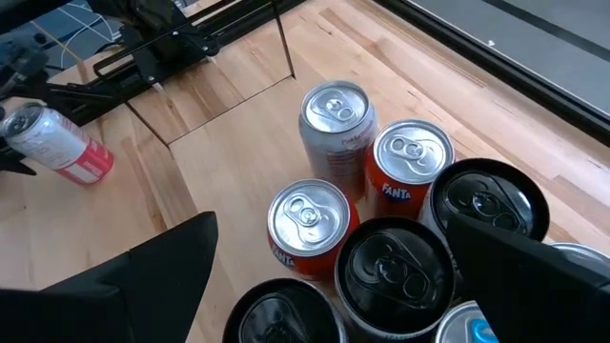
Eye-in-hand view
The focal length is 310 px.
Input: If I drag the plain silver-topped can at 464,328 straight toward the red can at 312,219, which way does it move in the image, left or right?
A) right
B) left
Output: B
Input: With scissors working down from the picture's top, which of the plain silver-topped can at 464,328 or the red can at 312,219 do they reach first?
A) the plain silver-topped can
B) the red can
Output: B
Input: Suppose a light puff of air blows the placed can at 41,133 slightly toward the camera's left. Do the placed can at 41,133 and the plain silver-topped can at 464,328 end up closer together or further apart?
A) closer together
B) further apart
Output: B
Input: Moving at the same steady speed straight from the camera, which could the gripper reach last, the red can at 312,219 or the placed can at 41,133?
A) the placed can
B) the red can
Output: A
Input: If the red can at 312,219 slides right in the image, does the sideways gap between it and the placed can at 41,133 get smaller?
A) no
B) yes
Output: A
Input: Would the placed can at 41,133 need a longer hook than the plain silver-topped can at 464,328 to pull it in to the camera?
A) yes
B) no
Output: A
